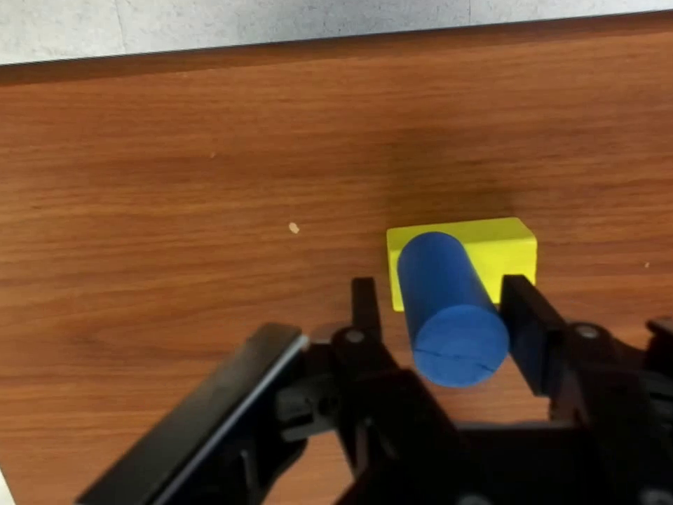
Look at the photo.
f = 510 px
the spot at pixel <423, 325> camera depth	14.7 cm
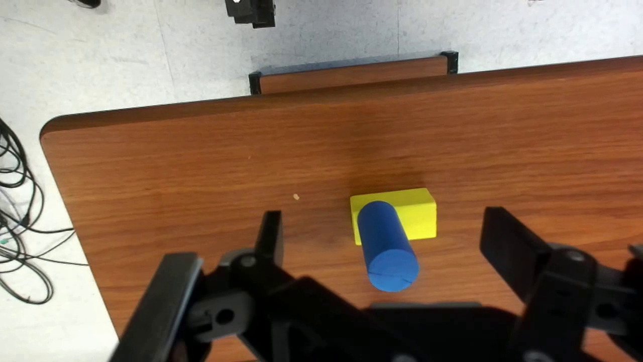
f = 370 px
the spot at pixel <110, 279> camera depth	32.6 cm
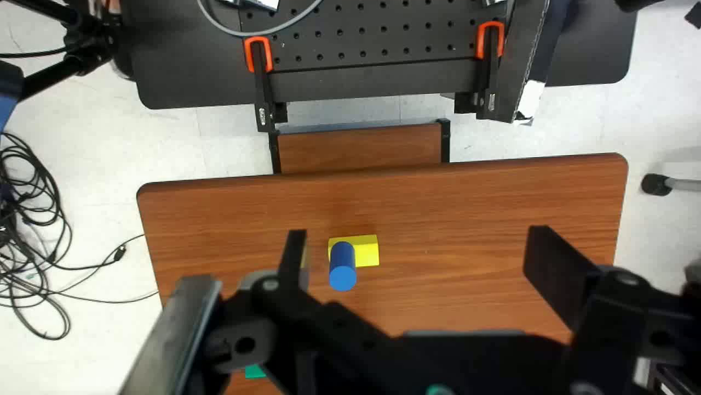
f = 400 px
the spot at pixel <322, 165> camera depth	115.2 cm
